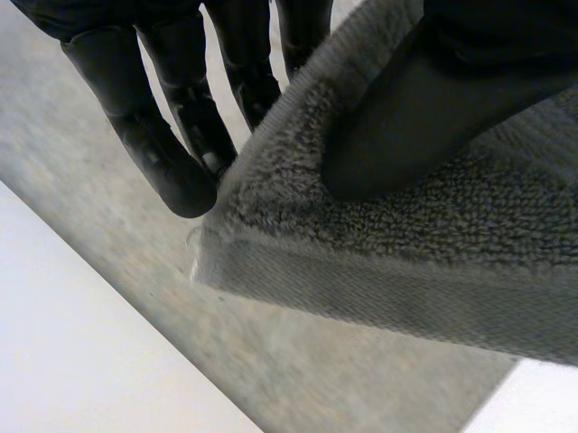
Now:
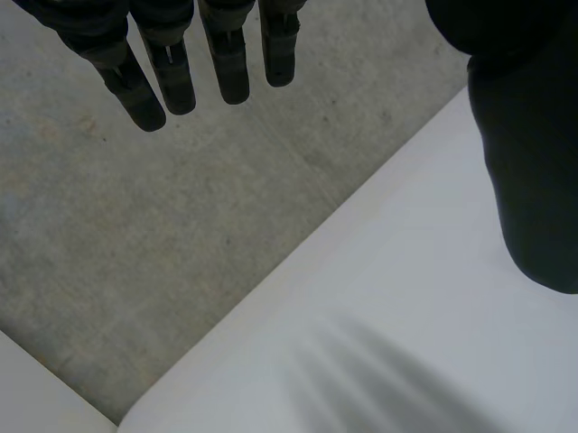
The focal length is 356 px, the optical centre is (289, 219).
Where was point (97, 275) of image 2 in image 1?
[340, 380]
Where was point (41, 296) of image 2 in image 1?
[294, 403]
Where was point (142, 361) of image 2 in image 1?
out of view
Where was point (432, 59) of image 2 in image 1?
out of view
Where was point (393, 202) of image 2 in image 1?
out of view
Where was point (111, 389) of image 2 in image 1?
out of view
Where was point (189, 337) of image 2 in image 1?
out of view
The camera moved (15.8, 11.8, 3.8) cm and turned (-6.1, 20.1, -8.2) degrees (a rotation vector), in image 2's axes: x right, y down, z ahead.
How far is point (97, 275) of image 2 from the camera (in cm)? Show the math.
Same point in image 1: (340, 380)
Lens distortion: small
Corrected for the turn = (340, 380) rotated by (6.1, -20.1, 8.2) degrees = (194, 336)
Shift in x = 194 - 97 = 97 px
Pixels from centre = 194 - 289 = -95 px
Depth = (focal length * move right - pixels from centre * move ahead) / shift = (356 * 15.8 - (-95) * 3.8) / 97 = (5624.8 - (-361)) / 97 = 5985.8 / 97 = 61.7 cm
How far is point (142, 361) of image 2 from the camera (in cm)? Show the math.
Same point in image 1: out of view, so can't triangulate
Depth: about 63.3 cm
